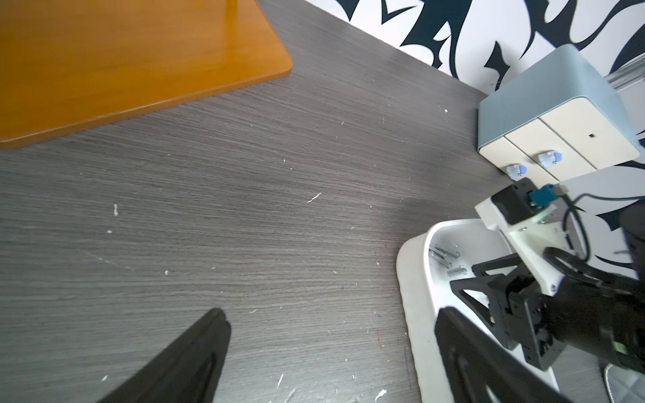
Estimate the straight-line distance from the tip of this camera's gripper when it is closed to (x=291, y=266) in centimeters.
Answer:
15.5

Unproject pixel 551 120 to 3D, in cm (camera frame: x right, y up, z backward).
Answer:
(36.3, 11.3, -36.3)

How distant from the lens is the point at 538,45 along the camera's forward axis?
0.500 meters

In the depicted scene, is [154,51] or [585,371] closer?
[154,51]

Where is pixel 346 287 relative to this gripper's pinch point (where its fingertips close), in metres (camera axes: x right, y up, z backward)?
(0.022, -0.051, -0.166)

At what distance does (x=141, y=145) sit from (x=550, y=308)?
0.397m

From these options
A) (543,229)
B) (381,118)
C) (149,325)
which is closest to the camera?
(149,325)

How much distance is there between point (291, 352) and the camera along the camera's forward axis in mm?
219

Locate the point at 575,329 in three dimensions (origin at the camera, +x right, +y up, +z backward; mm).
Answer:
(193, -99, -175)

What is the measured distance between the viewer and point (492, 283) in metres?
0.215

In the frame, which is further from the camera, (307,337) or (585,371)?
(585,371)

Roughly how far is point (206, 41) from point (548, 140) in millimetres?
554

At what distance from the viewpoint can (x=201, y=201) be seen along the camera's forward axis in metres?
0.227

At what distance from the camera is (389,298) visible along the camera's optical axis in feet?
0.919

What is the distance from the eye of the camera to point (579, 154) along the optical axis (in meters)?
0.398

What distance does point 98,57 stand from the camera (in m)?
0.220

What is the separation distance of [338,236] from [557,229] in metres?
0.217

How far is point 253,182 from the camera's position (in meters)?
0.255

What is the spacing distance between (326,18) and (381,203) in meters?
0.322

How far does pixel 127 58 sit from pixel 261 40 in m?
0.153

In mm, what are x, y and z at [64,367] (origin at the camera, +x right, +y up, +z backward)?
(-186, -115, -160)

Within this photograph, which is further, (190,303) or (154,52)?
(154,52)

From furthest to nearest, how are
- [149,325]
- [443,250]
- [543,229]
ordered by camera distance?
[443,250], [543,229], [149,325]

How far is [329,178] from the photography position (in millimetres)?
297

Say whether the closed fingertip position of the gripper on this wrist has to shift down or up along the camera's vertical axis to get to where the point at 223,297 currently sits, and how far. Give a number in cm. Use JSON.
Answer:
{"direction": "down", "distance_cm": 4.0}

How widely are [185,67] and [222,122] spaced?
68mm

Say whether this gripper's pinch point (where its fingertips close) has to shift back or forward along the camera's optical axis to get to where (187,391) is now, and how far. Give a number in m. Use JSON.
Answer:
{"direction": "back", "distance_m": 0.018}
